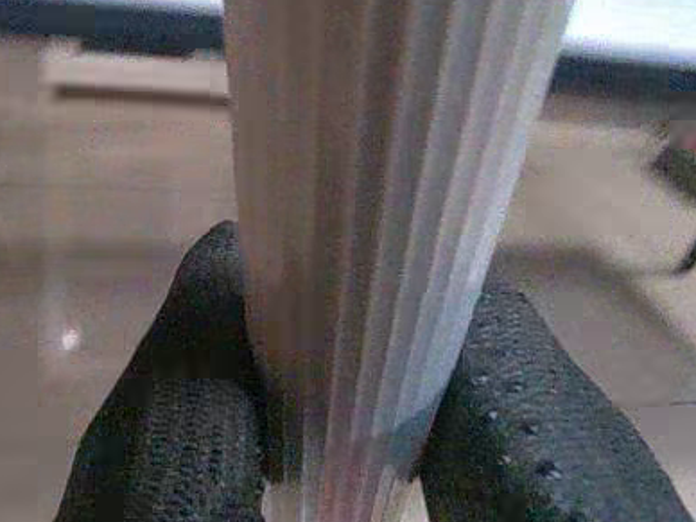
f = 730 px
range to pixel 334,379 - 0.06 m.
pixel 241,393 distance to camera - 0.07 m.
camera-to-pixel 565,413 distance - 0.06 m.
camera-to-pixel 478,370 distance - 0.07 m.
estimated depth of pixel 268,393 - 0.07 m.
